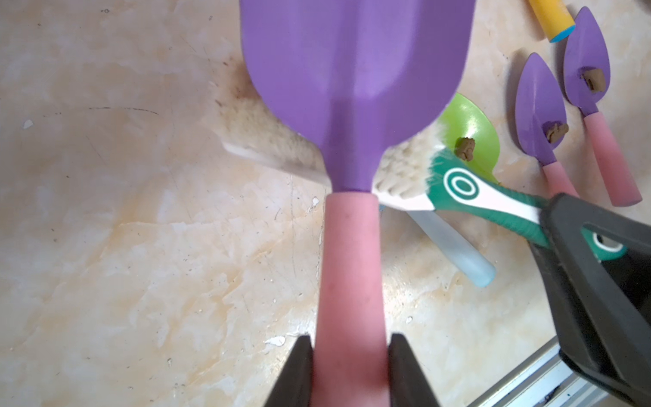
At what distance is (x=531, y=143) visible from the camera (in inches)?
11.76

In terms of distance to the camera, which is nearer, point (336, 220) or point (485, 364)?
point (336, 220)

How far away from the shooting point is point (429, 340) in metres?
0.29

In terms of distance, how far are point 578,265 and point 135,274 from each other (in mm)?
292

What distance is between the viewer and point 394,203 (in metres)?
0.12

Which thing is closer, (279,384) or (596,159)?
(279,384)

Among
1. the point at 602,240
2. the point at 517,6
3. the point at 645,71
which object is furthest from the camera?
the point at 645,71

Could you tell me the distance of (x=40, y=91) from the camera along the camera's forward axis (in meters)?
0.23

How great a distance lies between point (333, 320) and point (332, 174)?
41 millimetres

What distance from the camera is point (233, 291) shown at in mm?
260

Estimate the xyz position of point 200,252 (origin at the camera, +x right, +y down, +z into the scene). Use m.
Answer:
(-0.103, 0.037, 0.255)

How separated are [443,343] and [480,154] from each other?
186 mm

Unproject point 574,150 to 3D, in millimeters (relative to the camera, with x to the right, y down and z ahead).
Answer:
(293, -58, 315)

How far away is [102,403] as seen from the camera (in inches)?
9.76

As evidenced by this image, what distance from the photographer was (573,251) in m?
0.12

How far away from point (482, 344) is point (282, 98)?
322 mm

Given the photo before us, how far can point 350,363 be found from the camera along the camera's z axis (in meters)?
0.07

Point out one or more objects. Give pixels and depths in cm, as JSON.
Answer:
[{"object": "purple hand trowel", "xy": [356, 20], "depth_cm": 9.6}]
